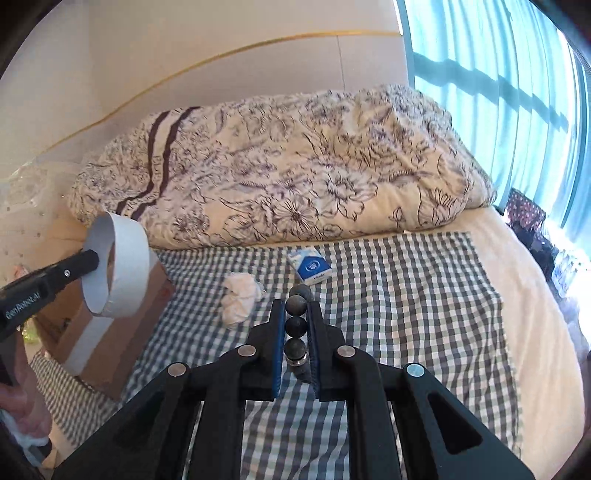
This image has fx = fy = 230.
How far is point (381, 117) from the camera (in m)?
0.482
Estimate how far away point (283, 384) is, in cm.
24.8
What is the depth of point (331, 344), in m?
0.084
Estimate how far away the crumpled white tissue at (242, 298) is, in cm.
36.3
